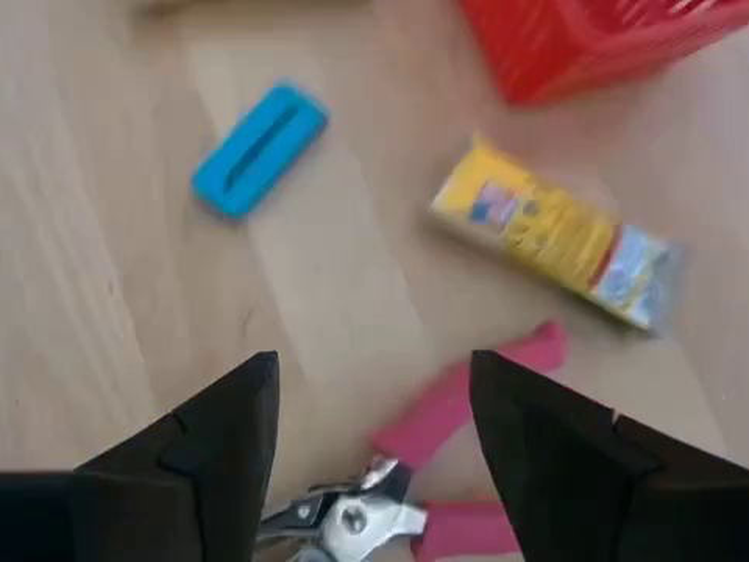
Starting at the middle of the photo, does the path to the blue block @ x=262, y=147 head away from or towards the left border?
towards

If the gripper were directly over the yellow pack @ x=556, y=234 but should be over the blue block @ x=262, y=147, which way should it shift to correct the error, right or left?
left

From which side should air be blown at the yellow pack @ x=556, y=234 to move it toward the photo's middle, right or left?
right

